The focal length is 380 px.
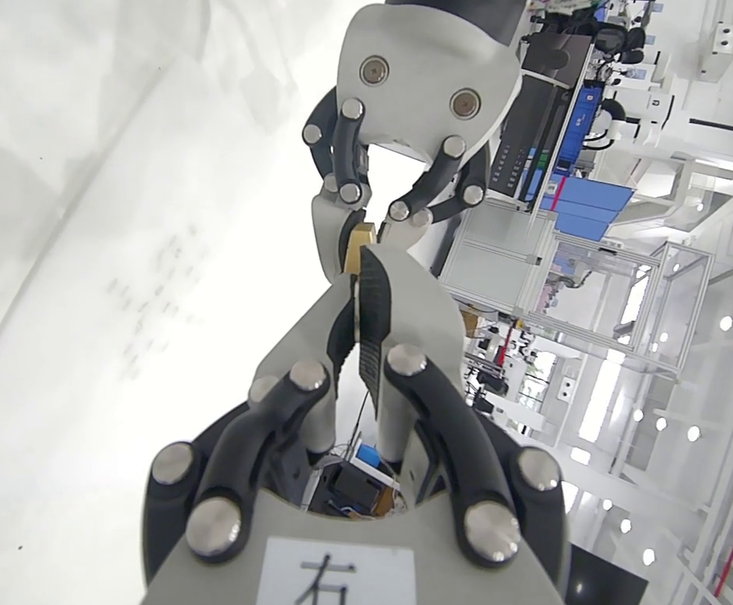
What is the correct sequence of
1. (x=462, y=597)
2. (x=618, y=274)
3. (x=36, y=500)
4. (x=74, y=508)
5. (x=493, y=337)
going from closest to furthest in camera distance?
(x=462, y=597), (x=36, y=500), (x=74, y=508), (x=618, y=274), (x=493, y=337)

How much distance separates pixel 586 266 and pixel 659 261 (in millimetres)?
596

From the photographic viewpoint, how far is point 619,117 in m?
3.365

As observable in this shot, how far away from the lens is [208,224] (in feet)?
0.907

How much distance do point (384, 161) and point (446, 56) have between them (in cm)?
35.7

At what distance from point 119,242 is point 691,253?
176.08 inches

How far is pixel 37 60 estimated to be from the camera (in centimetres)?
15.3

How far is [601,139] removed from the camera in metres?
3.507

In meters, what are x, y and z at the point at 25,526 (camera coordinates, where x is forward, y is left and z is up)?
(0.234, 0.234, -0.156)

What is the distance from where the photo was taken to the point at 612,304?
12.696 feet

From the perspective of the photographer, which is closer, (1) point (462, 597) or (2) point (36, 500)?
(1) point (462, 597)

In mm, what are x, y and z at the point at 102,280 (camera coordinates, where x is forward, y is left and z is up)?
(222, 168, 13)

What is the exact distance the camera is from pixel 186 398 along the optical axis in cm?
32.2

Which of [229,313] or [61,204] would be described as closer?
[61,204]

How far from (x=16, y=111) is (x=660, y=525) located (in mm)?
6198

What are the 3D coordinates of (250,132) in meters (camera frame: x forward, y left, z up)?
(0.279, 0.090, 0.134)

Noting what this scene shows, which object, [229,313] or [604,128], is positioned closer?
[229,313]

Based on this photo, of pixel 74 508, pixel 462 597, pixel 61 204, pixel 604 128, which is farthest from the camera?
pixel 604 128

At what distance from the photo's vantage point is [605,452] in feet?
18.069

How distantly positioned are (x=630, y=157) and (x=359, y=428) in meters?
4.404

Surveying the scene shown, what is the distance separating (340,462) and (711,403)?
4708mm

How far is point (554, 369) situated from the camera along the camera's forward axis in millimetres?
5893

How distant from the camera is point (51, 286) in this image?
197mm
